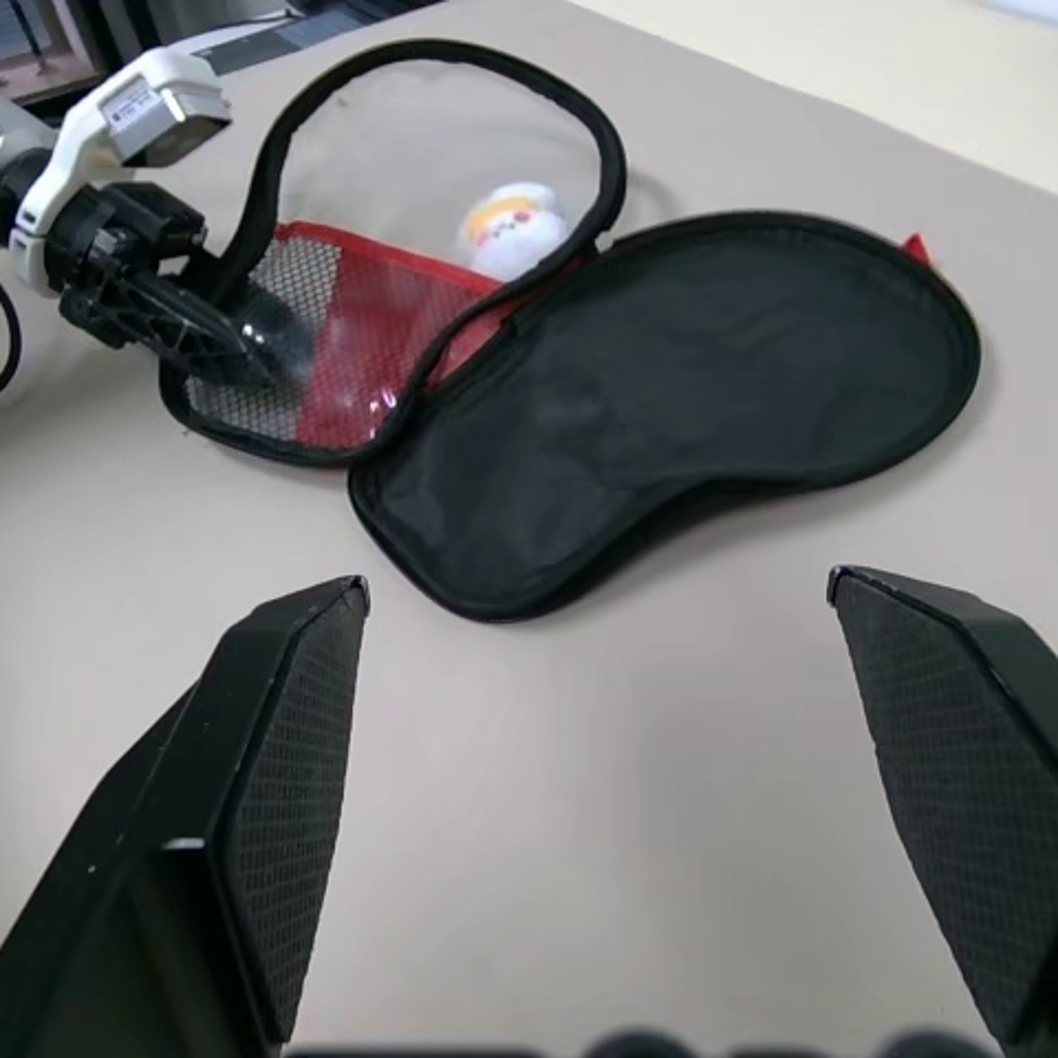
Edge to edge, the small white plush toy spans 56 millimetres.
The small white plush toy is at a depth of 416 millimetres.
